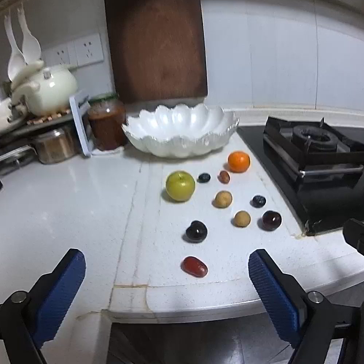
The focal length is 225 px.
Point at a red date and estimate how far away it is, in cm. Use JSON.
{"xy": [195, 265], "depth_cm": 24.5}
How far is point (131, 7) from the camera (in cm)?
46.4
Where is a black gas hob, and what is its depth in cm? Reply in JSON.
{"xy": [333, 161], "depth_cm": 35.9}
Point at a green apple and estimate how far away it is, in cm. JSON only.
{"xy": [180, 185], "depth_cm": 34.6}
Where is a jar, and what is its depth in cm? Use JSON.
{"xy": [107, 121], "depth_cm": 53.0}
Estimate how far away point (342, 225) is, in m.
0.259
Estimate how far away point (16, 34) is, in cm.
42.8
